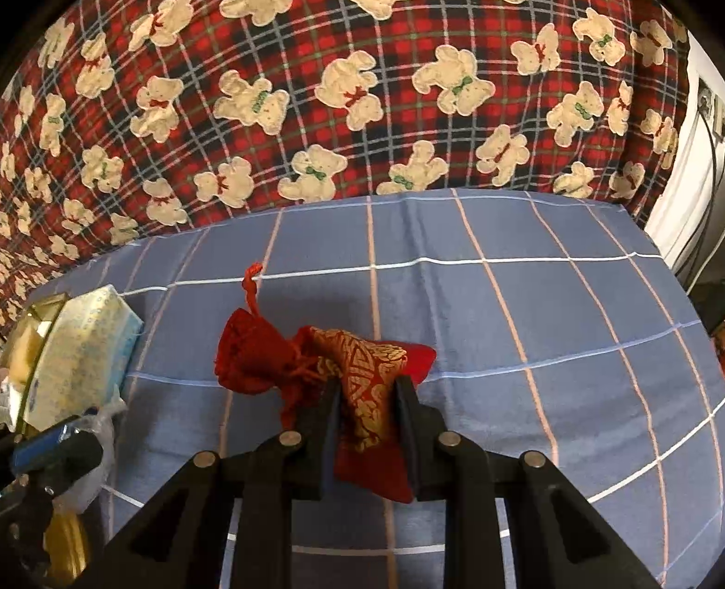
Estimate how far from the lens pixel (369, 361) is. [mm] 115 mm
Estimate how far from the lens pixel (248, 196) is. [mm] 285 mm
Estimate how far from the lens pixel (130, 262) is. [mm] 264 mm
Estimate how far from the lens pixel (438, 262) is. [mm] 210 mm
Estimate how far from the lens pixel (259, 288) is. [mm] 211 mm
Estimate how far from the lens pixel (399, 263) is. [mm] 213 mm
